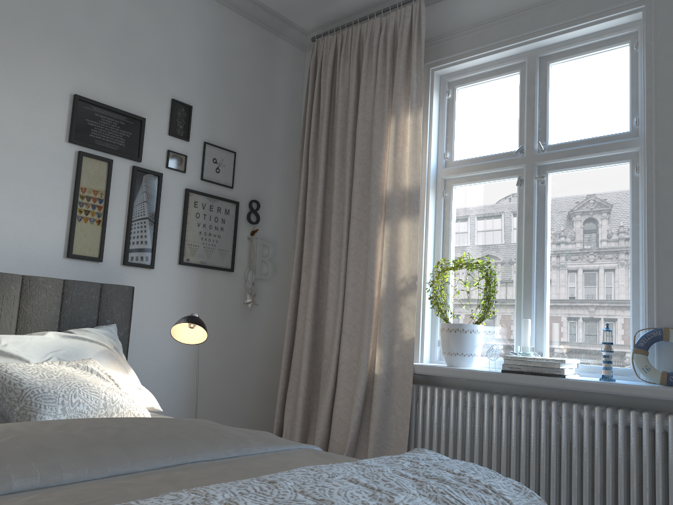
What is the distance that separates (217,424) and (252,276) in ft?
5.30

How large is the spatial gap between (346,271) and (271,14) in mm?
1698

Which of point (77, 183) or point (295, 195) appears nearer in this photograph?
point (77, 183)

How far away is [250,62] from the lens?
356 centimetres

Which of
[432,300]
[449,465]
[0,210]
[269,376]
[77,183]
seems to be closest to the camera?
[449,465]

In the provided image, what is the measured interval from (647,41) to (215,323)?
2.52 meters

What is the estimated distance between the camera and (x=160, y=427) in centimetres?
157

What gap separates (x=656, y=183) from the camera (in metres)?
2.39

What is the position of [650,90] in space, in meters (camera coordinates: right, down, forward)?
(1.32, -0.73, 2.46)

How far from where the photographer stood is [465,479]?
123cm

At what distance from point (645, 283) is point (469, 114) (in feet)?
4.28

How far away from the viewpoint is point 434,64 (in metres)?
3.20

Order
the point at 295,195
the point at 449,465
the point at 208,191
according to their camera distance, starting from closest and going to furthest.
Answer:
the point at 449,465 → the point at 208,191 → the point at 295,195

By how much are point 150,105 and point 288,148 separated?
1.00 meters

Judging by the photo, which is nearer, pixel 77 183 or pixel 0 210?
pixel 0 210

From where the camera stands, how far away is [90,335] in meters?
2.43

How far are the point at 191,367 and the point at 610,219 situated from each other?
222cm

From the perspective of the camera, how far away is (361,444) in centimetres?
293

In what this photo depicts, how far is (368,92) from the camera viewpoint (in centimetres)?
321

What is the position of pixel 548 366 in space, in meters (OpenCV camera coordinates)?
(0.89, 0.43, 2.45)

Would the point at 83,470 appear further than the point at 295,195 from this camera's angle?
No

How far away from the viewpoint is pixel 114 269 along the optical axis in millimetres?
2839

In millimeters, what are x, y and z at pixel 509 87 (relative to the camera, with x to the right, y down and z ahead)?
(904, -915, 3042)
